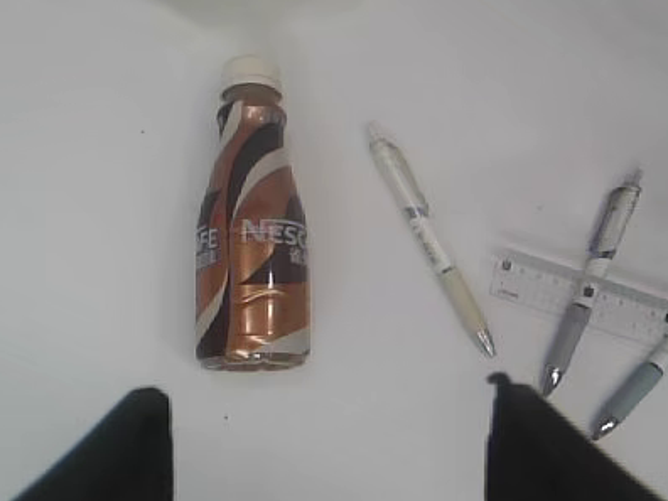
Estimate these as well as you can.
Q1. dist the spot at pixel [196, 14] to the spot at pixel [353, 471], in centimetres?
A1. 27 centimetres

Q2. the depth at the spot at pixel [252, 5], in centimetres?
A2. 48 centimetres

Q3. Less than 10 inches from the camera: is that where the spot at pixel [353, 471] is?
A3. Nope

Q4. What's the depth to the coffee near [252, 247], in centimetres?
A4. 40 centimetres

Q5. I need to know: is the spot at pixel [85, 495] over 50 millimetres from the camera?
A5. Yep

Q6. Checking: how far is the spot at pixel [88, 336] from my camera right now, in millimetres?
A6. 433 millimetres

